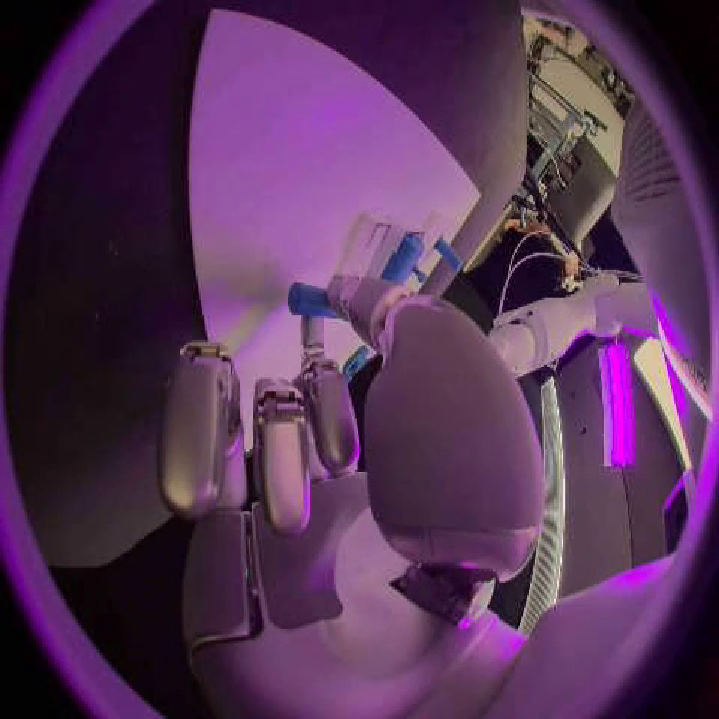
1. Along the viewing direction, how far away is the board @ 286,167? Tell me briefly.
Around 2.9 inches.
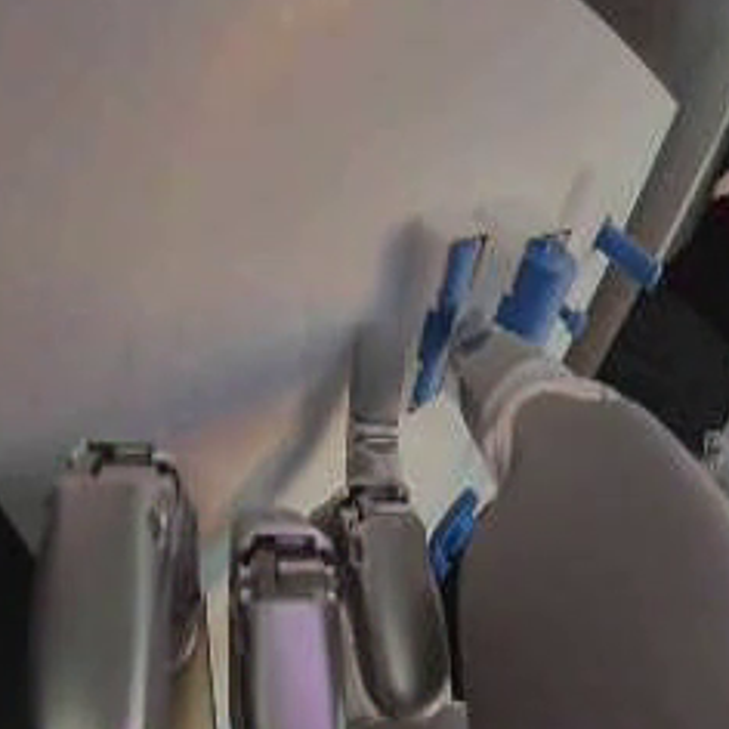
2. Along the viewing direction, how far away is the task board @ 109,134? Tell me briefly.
Around 2.2 inches.
